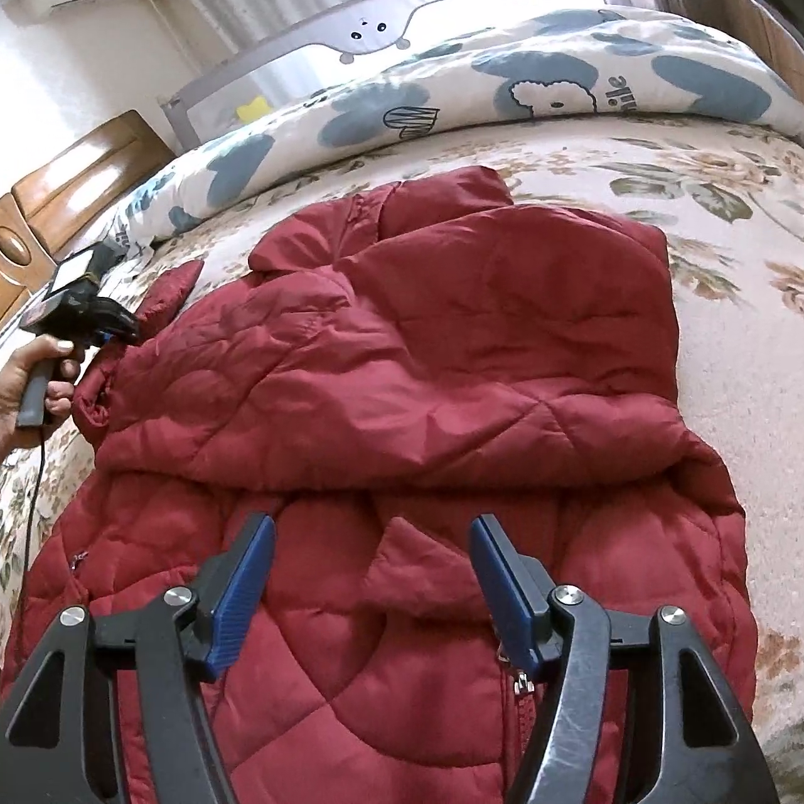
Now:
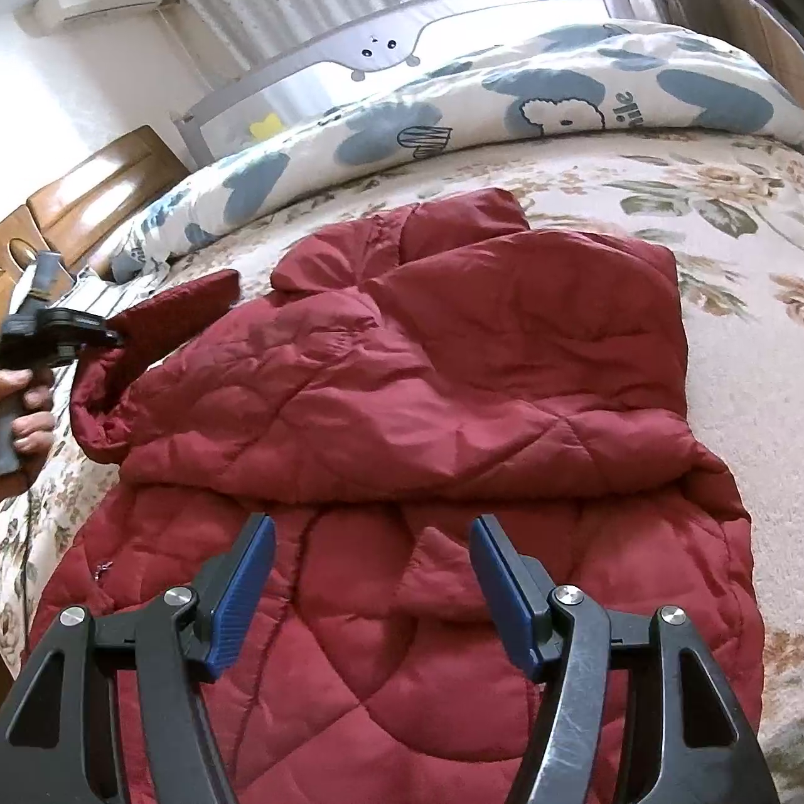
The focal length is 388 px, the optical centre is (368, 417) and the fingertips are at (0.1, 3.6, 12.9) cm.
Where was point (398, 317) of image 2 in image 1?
[372, 296]
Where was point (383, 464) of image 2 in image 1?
[351, 451]
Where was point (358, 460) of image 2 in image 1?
[326, 446]
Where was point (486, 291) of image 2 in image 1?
[464, 269]
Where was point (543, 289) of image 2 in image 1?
[525, 268]
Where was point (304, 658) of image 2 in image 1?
[270, 653]
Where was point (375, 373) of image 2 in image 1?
[346, 354]
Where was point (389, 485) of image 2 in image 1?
[357, 473]
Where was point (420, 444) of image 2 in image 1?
[390, 429]
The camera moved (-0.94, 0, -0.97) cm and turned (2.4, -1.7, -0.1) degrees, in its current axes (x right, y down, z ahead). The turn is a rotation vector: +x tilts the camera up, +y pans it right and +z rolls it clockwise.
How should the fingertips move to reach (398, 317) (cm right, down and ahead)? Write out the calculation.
In image 1: (372, 296)
Lens distortion: too large to triangulate
Depth by eye ≈ 23.0 cm
Right of the camera ≈ 1.8 cm
Down from the camera ≈ -6.1 cm
From the fingertips = (right, down, depth) - fingertips = (1.8, -6.1, 23.0) - (0.1, 3.6, 12.9) = (1.7, -9.7, 10.1) cm
Between the fingers? no
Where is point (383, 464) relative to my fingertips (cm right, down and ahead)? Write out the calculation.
In image 1: (351, 451)
Lens distortion: small
With the camera's turn undone = (351, 451) rotated by (-2.4, 1.7, 0.1) degrees = (362, 467)
Parallax in x = 362 - 383 = -21 px
Pixels from centre = 362 - 368 = -6 px
Depth = (focal length × move right - pixels from centre × move ahead) / parallax = (388 × (-0.94) - (-6) × (-0.97)) / (-21) = (-364.72 - 5.82) / (-21) = -370.54 / (-21) = 17.6 cm
Right of the camera = (x - centre x) × depth / focal length = (383 - 368) × 17.6 / 388 = 0.7 cm
Down from the camera = (y - centre y) × depth / focal length = (464 - 417) × 17.6 / 388 = 2.1 cm
From the fingertips = (right, down, depth) - fingertips = (0.7, 2.1, 17.6) - (0.1, 3.6, 12.9) = (0.6, -1.5, 4.7) cm
Between the fingers? no
